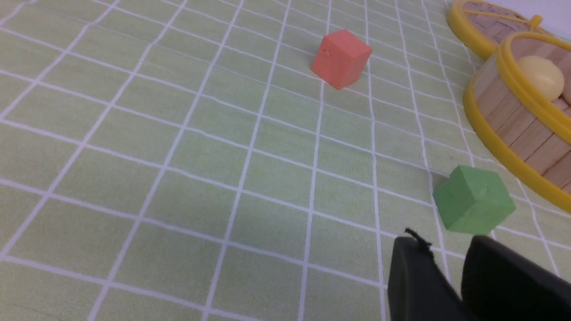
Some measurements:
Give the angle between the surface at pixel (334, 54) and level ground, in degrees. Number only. 88
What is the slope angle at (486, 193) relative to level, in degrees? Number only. 2
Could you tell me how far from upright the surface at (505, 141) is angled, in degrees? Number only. 6
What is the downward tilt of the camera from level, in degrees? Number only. 43
